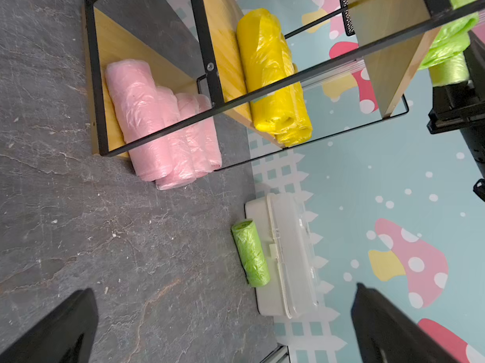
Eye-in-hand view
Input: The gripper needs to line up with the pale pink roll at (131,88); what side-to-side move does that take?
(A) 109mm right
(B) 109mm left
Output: B
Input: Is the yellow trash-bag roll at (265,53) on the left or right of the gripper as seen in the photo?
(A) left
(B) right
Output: B
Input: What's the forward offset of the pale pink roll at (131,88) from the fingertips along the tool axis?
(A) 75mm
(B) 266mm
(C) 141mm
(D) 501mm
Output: B
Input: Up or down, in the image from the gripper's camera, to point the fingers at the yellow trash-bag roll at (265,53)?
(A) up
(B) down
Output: A
